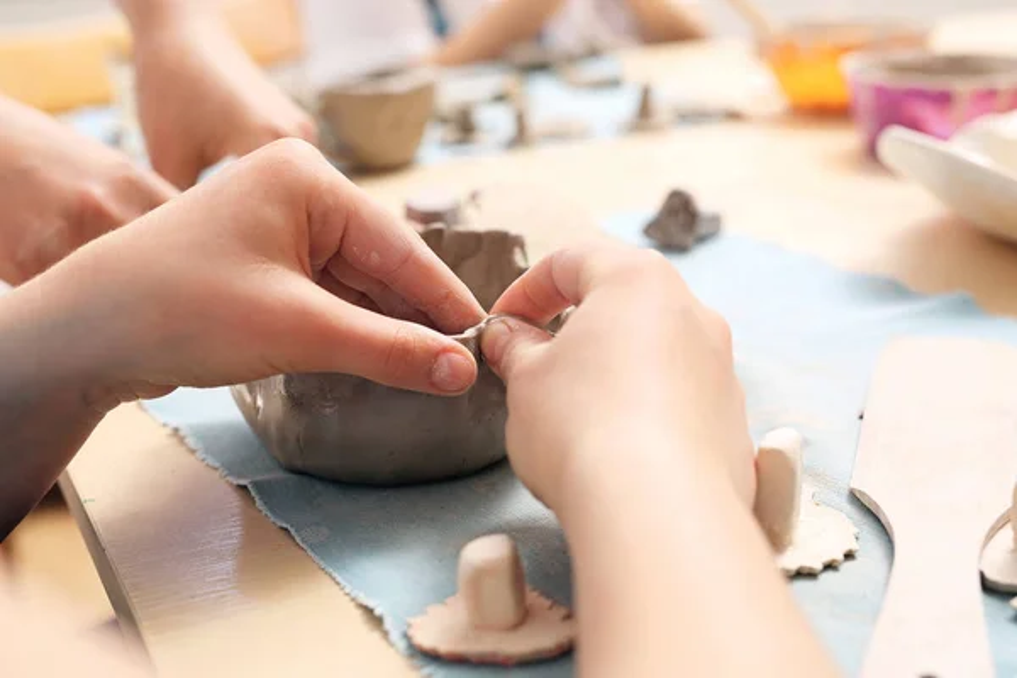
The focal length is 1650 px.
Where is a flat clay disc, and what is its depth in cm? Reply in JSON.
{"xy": [494, 644], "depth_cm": 46.9}
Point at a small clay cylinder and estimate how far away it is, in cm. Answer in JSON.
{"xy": [778, 485], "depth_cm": 50.4}
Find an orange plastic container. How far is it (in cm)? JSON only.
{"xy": [824, 55], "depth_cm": 110.6}
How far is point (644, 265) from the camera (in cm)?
50.8
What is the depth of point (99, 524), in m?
0.551
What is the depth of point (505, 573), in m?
0.470
